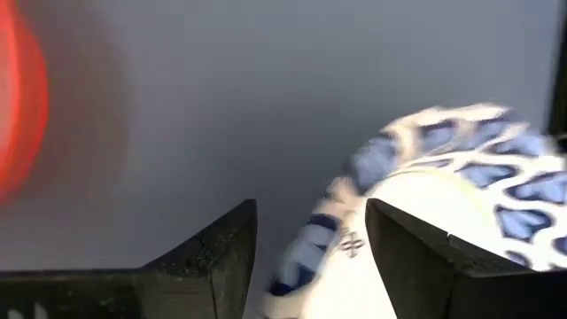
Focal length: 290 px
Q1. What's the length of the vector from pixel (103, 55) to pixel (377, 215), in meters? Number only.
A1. 0.114

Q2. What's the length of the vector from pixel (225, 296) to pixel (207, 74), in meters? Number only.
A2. 0.088

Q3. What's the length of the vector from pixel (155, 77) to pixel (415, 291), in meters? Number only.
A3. 0.115

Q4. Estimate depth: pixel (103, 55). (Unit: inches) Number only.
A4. 4.1

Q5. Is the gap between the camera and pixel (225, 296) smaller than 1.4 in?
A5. no

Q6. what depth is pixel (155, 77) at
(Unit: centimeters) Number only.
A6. 11.2

